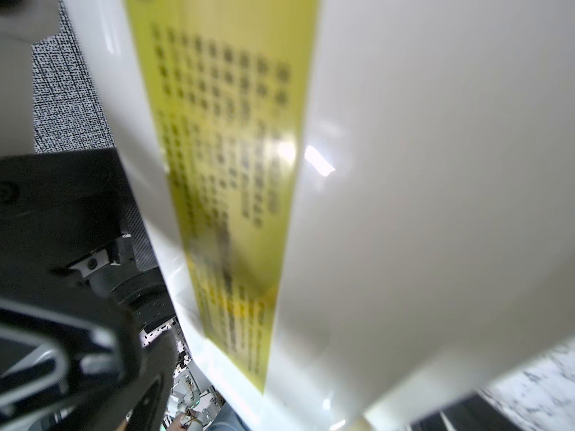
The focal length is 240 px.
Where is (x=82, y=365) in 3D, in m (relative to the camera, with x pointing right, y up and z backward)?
(-0.057, -0.039, -0.068)

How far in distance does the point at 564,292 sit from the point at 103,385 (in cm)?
10.6

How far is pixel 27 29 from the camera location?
0.078 m

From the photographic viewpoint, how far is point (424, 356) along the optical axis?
0.059 metres

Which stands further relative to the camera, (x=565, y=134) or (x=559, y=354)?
(x=559, y=354)

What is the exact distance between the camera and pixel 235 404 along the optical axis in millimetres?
140

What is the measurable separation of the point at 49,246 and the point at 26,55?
0.069 meters

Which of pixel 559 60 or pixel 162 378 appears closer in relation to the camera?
pixel 559 60

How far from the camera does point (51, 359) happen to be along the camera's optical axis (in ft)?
0.219

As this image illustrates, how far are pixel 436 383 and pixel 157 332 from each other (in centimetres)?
28.5

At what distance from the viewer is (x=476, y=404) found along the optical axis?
0.061 metres

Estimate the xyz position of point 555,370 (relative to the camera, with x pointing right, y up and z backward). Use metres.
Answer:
(0.106, -0.057, -0.096)

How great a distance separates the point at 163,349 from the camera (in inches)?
3.43

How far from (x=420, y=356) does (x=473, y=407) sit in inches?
0.72

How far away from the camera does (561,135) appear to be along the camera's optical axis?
0.110 ft

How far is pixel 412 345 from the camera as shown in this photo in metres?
0.059

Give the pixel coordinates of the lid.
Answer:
(234, 168)
